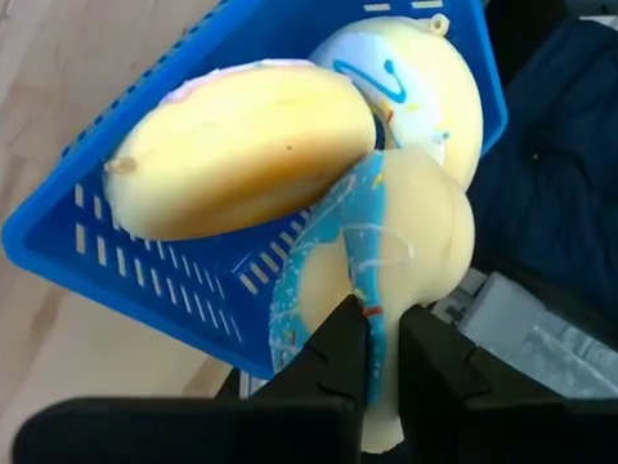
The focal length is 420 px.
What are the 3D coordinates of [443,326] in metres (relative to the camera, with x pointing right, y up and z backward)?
(0.027, -0.019, -0.082)

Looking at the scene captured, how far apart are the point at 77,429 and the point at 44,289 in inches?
5.89

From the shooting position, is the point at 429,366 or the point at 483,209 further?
the point at 483,209

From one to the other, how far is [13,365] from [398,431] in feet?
0.516

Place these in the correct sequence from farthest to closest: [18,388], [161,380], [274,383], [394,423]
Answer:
[161,380] → [18,388] → [394,423] → [274,383]

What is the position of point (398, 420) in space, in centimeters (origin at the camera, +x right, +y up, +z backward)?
(2.0, -4.2, -9.0)

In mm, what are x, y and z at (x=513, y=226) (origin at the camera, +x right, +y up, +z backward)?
(296, 8, -583)

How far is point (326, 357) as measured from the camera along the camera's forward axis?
70 millimetres

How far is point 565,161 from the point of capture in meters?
0.552

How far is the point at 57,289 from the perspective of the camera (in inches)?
6.53

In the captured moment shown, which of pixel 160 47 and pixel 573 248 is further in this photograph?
pixel 573 248

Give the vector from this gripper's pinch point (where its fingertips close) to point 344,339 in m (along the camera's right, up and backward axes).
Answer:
(-0.012, 0.000, 0.032)

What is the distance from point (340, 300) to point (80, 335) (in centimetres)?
13.4

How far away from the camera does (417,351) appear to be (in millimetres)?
76

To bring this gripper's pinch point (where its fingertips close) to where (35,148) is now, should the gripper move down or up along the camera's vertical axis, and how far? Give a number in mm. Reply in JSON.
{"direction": "up", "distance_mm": 47}

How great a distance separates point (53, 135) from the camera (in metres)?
0.141

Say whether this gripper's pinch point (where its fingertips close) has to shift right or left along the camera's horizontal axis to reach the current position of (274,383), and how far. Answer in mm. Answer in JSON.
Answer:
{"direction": "left", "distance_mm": 23}

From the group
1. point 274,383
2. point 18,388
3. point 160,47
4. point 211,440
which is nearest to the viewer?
point 211,440

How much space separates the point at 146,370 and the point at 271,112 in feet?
0.522

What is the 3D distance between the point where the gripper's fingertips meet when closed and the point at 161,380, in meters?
0.152

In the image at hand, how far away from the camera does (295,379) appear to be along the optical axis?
6.3 cm

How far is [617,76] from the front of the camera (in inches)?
22.16

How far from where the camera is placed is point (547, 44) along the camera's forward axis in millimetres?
589

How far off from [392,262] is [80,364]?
0.522 feet

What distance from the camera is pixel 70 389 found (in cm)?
18.9

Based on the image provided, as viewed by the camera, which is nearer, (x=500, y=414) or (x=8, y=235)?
(x=500, y=414)

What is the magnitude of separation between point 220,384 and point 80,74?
6.80 inches
